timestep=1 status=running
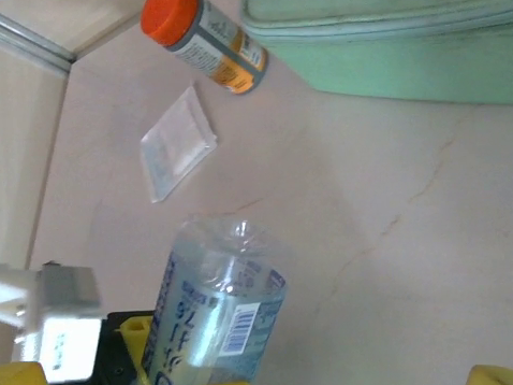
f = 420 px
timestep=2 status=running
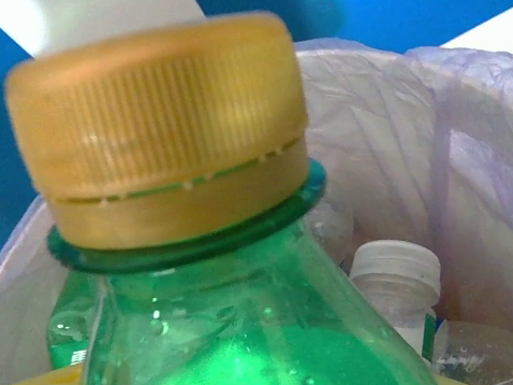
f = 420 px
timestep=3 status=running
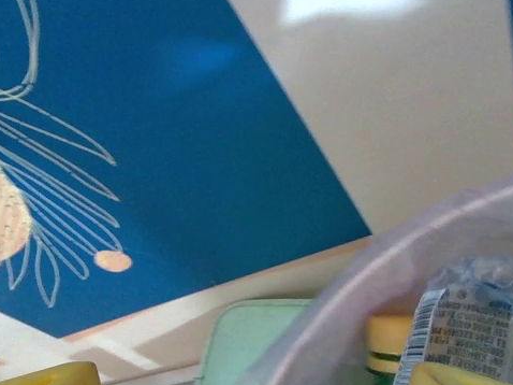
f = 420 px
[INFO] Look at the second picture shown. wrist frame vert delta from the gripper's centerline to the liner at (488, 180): Up 2 cm.
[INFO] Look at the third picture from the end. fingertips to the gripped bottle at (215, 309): 11 cm.
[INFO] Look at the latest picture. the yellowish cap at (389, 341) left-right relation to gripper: Right.
